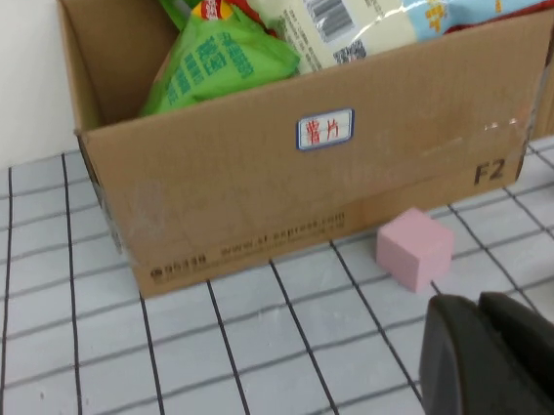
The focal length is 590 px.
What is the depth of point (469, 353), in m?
0.09
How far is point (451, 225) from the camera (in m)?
0.44
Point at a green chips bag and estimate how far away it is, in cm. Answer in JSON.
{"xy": [223, 54], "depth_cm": 36.0}
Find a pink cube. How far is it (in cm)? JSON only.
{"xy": [415, 244], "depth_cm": 38.3}
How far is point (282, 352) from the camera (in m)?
0.37
